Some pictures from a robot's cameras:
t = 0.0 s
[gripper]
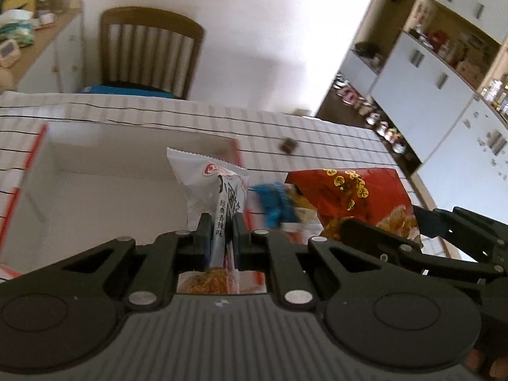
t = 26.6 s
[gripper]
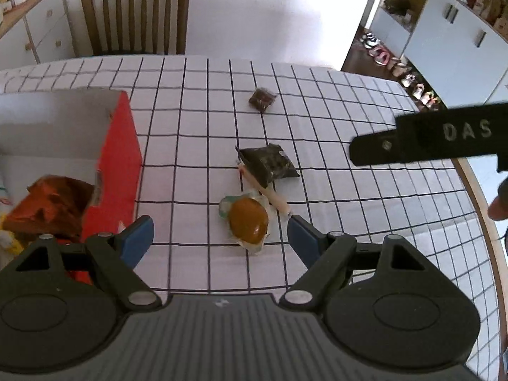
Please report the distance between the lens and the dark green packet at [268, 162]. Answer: The dark green packet at [268, 162] appears at a camera distance of 26.3 cm.
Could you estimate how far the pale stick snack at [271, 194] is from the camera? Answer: From the viewpoint of this photo, the pale stick snack at [271, 194] is 27.7 cm away.
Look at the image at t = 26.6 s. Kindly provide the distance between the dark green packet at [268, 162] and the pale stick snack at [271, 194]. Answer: The distance separating the dark green packet at [268, 162] and the pale stick snack at [271, 194] is roughly 3.8 cm.
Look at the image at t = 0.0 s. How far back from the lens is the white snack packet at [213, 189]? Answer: The range from the camera to the white snack packet at [213, 189] is 14.1 cm.
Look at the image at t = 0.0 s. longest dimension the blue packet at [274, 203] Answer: In real life, the blue packet at [274, 203] is about 6.8 cm long.
